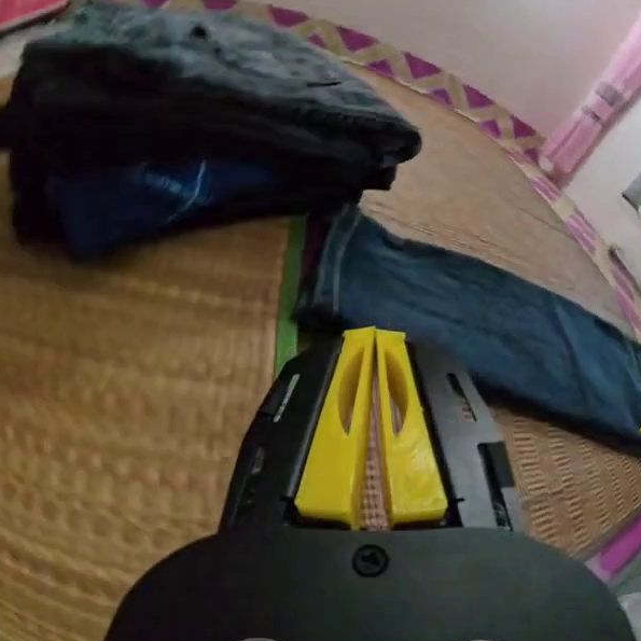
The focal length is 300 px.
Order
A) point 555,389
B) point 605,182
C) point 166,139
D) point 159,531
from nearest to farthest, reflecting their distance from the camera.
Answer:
point 159,531
point 166,139
point 555,389
point 605,182

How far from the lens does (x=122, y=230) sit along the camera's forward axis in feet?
0.672

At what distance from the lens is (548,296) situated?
41.4 cm

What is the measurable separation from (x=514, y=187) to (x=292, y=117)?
92.0 centimetres

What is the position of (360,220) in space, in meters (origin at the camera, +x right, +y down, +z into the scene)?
(0.040, -0.106, 0.309)

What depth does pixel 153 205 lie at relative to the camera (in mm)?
210

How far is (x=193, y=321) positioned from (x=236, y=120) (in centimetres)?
16.1

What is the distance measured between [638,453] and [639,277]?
127.6 centimetres

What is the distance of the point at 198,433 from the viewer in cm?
17.6

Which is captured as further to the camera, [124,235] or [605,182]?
[605,182]

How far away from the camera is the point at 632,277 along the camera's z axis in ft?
3.079

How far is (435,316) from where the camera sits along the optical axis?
305mm

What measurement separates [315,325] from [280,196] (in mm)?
141

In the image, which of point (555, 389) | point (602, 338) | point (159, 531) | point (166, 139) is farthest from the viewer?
point (602, 338)

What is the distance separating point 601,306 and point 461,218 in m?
0.470

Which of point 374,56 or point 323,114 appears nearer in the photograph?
point 323,114

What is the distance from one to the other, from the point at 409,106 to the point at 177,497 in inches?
52.17

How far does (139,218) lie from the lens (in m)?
0.209

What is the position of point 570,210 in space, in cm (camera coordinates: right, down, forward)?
(125.0, -59.0, 113.9)

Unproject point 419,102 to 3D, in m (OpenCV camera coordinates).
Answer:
(0.408, -1.016, 1.141)

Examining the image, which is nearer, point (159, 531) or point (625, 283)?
point (159, 531)

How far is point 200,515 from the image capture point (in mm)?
149

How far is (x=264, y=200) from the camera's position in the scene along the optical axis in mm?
284
